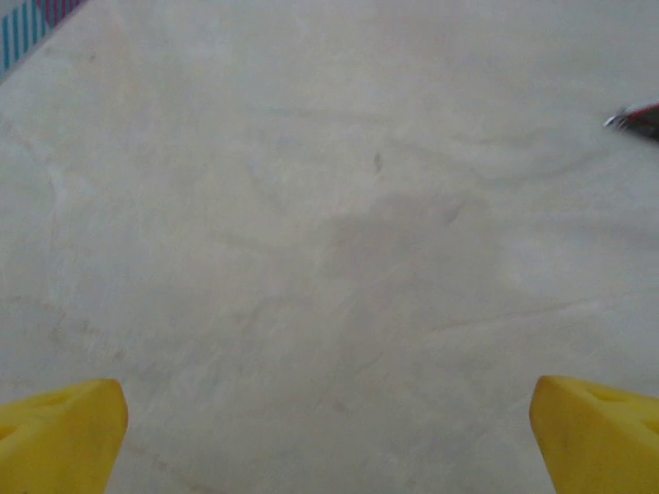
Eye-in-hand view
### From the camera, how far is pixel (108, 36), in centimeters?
approx. 27 centimeters

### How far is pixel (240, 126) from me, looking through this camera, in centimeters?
approx. 21 centimeters

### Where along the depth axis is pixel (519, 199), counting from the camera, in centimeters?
approx. 17 centimeters

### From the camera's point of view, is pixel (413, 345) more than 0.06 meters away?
yes

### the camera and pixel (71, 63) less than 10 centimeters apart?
no

